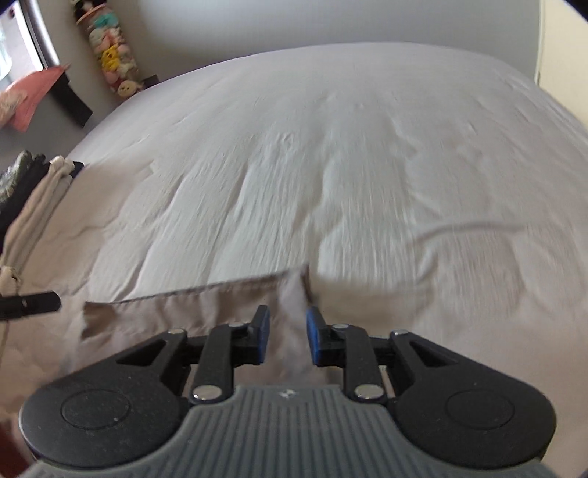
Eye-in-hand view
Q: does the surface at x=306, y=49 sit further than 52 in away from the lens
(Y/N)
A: N
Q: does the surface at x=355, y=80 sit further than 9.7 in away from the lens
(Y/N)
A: Y
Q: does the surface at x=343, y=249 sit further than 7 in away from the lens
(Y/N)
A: Y
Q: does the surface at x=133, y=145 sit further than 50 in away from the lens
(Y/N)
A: N
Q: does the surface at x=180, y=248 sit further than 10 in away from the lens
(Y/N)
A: Y
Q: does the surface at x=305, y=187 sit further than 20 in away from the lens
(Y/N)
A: N
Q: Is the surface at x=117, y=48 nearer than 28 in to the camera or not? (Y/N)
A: N
